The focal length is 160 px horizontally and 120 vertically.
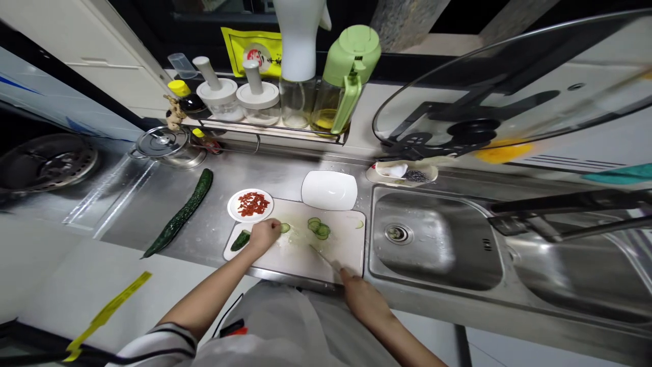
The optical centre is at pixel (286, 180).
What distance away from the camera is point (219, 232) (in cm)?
51.8

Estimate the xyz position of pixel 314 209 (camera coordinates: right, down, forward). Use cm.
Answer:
(9.0, 12.7, 52.4)

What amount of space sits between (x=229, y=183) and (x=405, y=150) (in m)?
0.563

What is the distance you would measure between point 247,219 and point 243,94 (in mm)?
430

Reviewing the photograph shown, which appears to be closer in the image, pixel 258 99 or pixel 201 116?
pixel 258 99

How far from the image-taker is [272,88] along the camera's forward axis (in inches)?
11.55

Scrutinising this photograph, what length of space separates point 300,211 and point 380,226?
411mm

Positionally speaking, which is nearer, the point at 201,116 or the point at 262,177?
the point at 201,116

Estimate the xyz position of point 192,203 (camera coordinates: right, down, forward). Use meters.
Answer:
(-0.311, 0.101, 0.536)

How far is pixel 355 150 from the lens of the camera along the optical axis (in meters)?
0.547

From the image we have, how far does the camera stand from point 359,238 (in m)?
0.481

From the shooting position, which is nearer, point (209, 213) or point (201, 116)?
point (201, 116)

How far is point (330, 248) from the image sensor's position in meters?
0.473

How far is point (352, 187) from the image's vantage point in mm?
542

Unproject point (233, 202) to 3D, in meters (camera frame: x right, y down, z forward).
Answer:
(-0.175, 0.099, 0.532)

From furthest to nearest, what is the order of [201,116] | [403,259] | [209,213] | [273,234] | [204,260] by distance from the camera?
[403,259] > [209,213] > [204,260] > [273,234] > [201,116]

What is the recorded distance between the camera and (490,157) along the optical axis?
0.403 metres

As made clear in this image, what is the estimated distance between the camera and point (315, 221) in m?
0.506

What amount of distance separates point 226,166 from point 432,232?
92.4cm

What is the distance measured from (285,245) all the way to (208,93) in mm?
524

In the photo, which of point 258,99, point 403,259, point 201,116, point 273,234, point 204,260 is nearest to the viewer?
point 258,99

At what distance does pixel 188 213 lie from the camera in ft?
1.735

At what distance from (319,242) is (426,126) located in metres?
0.485
